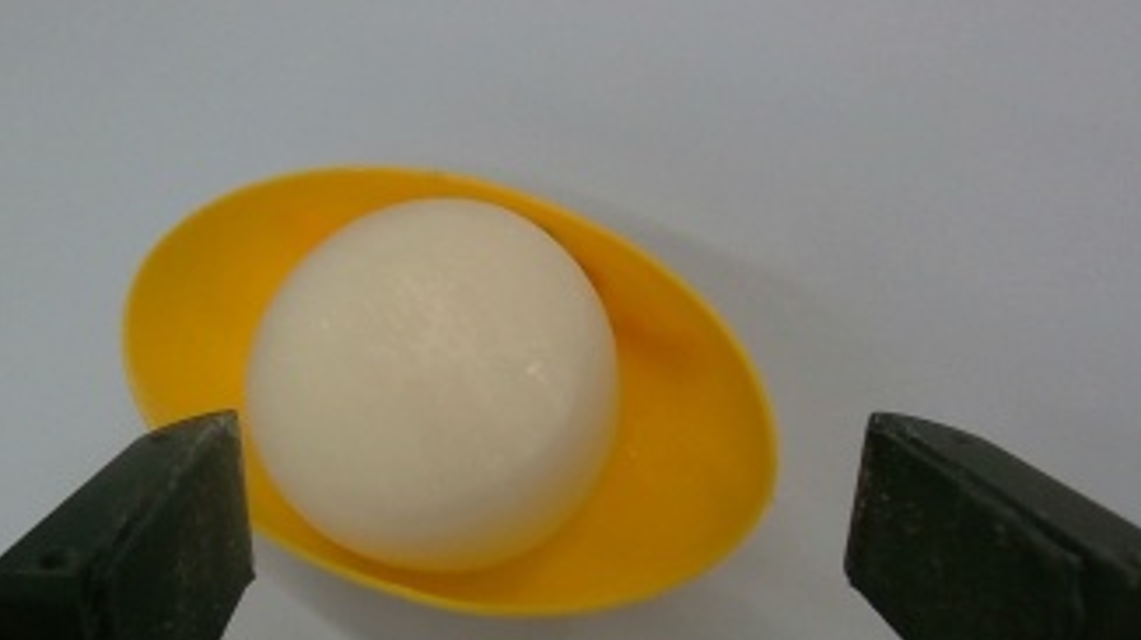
| the cream-white ball est. width (cm) | 6 |
| the cream-white ball near [432, 417] to the yellow bowl near [684, 491] dist (cm) | 5 |
